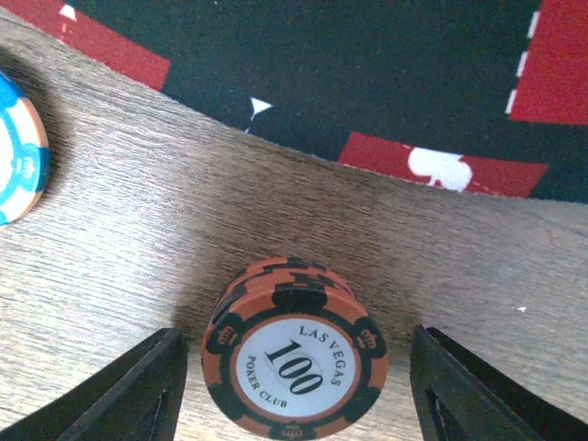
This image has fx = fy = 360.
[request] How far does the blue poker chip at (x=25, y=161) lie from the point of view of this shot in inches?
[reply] 3.0
